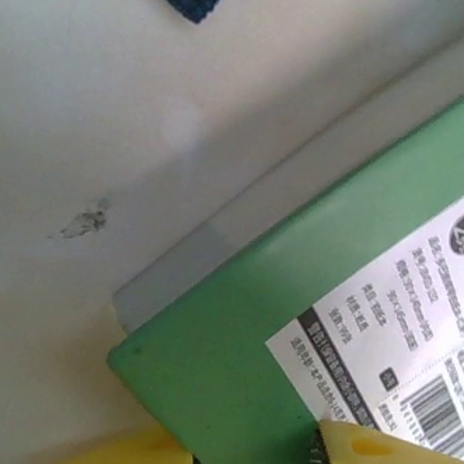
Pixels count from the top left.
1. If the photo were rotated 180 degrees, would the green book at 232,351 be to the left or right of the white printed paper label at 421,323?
right
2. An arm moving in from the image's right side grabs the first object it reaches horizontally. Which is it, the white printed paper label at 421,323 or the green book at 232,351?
the white printed paper label
